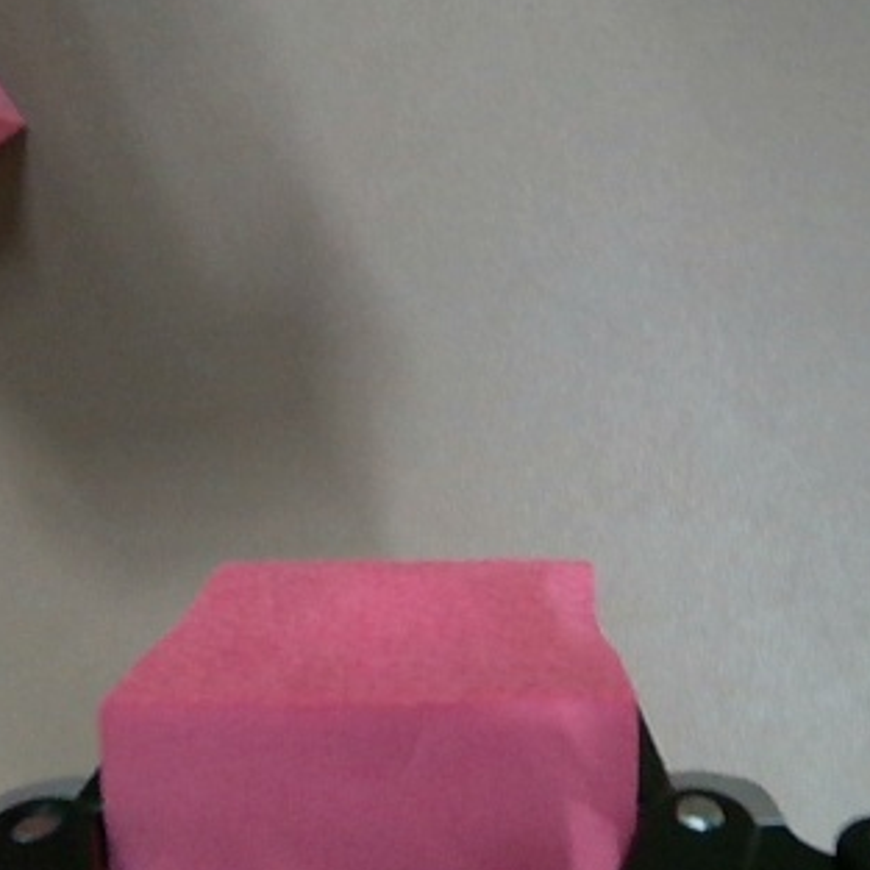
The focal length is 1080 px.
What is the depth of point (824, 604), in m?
0.278
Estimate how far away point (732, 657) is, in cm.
27.7
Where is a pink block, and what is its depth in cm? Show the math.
Pixel: (371, 762)
Endpoints: (104, 769), (635, 769)
Apparent size = 635 - 104 = 531 px
Actual size ≈ 5.9 cm
Distance = focal length × actual size / apparent size = 1080 × 5.9 / 531 = 12.0 cm
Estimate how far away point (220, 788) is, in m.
0.118
